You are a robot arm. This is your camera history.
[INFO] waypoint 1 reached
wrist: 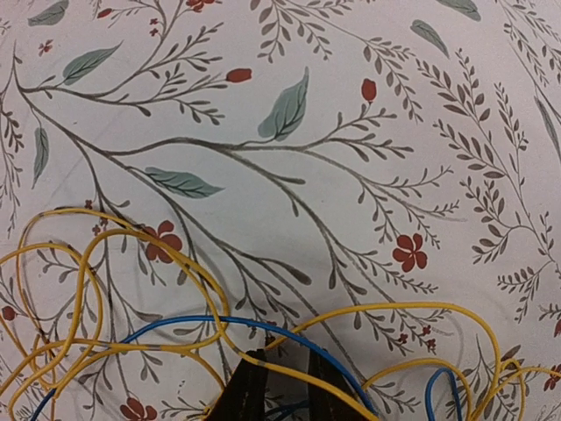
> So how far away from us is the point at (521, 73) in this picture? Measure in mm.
111 mm, roughly.
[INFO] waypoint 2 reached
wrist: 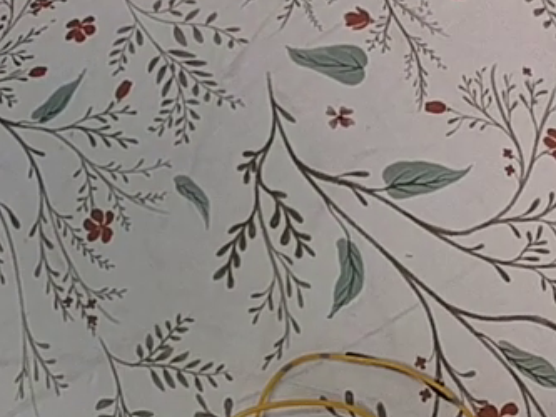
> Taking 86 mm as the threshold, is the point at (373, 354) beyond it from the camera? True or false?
true
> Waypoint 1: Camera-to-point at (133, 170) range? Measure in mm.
101 mm from the camera.
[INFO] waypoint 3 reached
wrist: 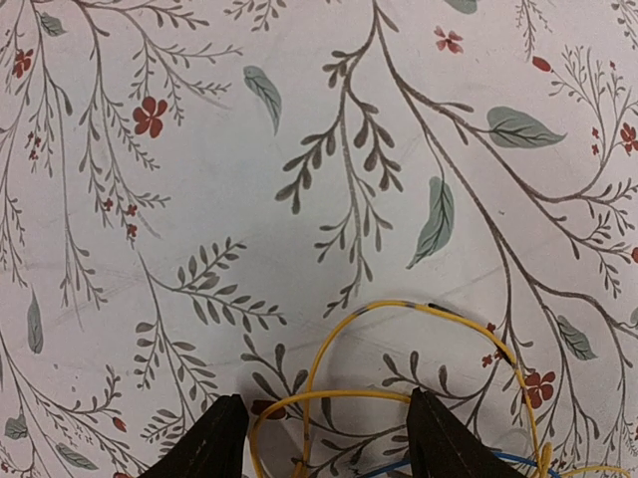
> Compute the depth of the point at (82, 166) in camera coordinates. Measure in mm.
98 mm, roughly.
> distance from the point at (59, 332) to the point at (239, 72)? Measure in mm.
About 114 mm, straight-line.
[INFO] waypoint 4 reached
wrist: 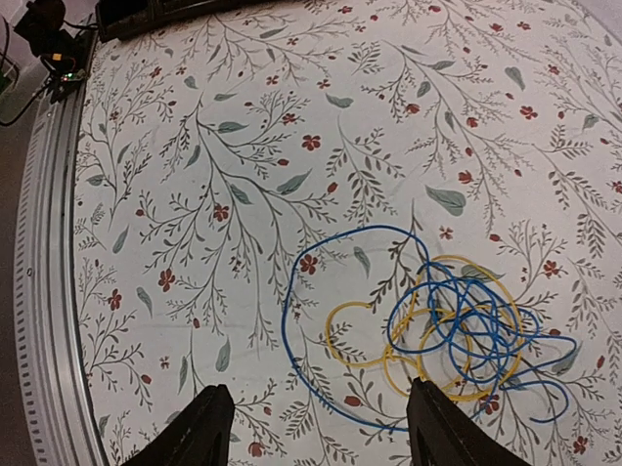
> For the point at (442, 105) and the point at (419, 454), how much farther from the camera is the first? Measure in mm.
178 mm behind.
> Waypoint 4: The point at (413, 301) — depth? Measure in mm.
Estimated at 215 mm.
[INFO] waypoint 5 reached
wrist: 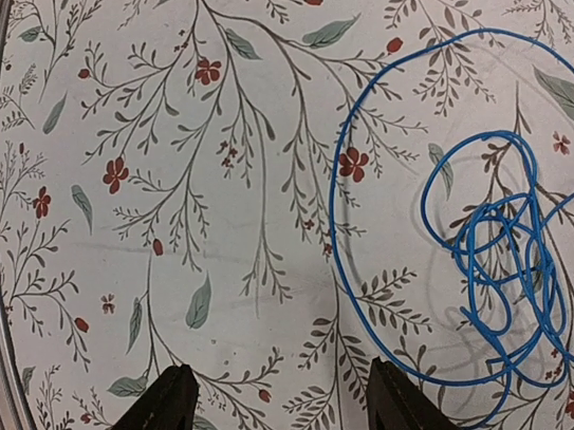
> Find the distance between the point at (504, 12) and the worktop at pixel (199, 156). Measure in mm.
It comes to 175 mm.
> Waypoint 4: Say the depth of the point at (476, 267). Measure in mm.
The depth is 212 mm.
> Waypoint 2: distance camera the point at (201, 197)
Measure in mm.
212 mm or so.
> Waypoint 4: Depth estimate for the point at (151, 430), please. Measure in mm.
I'd estimate 221 mm.
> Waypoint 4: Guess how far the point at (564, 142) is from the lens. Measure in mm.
Around 226 mm.
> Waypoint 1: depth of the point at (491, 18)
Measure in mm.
That's 114 mm.
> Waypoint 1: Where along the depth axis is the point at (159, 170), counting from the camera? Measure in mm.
I'd say 102 mm.
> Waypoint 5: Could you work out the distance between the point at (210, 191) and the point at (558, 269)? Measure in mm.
Looks like 165 mm.
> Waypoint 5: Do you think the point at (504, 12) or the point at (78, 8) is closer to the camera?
the point at (504, 12)
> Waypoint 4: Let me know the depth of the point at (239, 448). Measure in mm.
205 mm or so.
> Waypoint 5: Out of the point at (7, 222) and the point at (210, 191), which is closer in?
Pretty sure it's the point at (210, 191).
